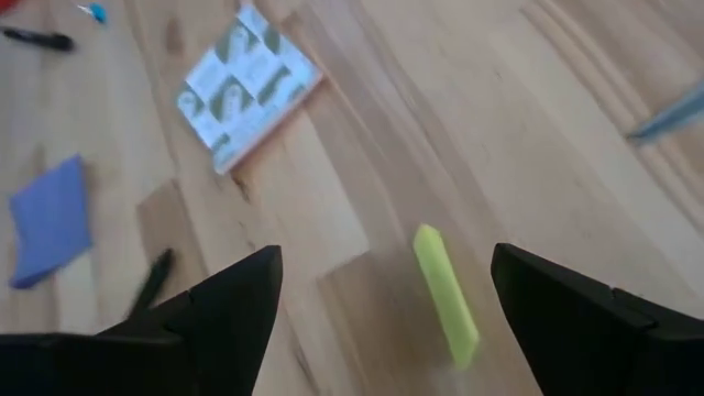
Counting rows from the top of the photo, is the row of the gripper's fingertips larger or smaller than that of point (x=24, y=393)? smaller
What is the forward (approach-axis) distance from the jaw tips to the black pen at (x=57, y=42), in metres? 0.239 m
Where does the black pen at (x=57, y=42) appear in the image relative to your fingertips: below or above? above
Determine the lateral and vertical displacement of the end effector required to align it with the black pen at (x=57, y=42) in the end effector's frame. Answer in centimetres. 27.2 cm to the left, 7.5 cm up
